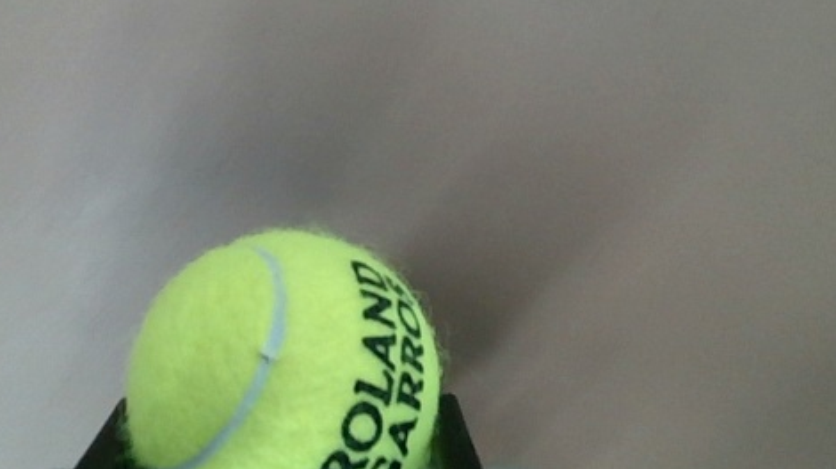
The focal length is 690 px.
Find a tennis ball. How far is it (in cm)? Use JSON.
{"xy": [283, 373], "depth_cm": 12.0}
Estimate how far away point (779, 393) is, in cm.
40.8
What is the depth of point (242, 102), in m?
0.326
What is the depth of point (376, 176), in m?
0.343
